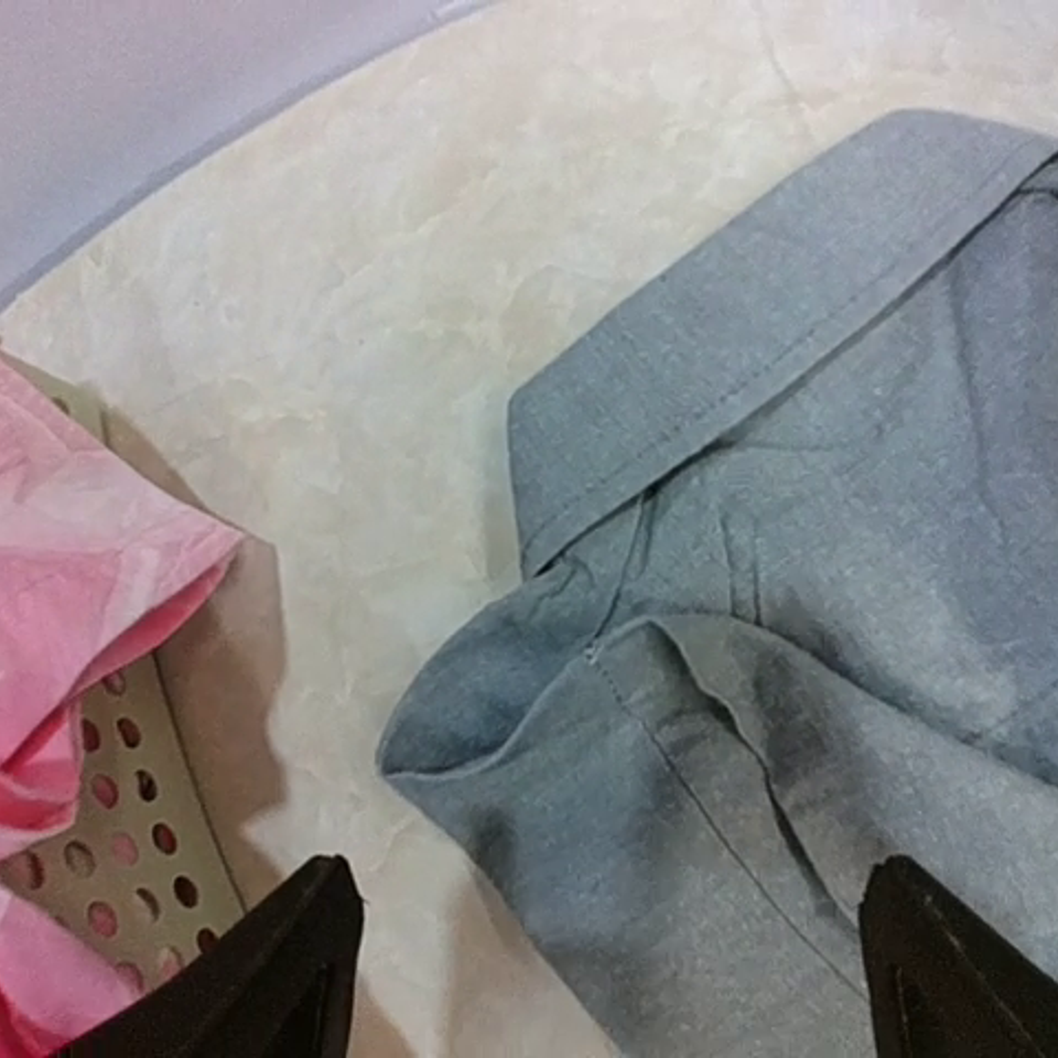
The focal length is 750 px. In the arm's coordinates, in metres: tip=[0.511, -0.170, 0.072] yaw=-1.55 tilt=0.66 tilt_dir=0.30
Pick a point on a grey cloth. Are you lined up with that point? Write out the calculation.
Grey cloth: pixel (918, 523)
Spot straight below the gripper: (667, 820)
Offset right in the image ≈ 0.054 m
Offset up in the image ≈ 0.062 m
Image right, in the arm's axes = (cos(yaw), sin(yaw)) = (cos(-1.55), sin(-1.55)) = (0.021, -1.000)
Image up, in the arm's axes = (-sin(yaw), cos(yaw)) = (1.000, 0.021)
Move = offset right × image right + offset up × image up = 0.054 × (0.021, -1.000) + 0.062 × (1.000, 0.021) = (0.063, -0.053) m
New position = tip + move = (0.511, -0.170) + (0.063, -0.053) = (0.574, -0.223) m
Length of the move = √(0.063² + (-0.053)²) = 0.082 m
Lined up (within 0.02 m)? 0.082 ≥ 0.02, so no
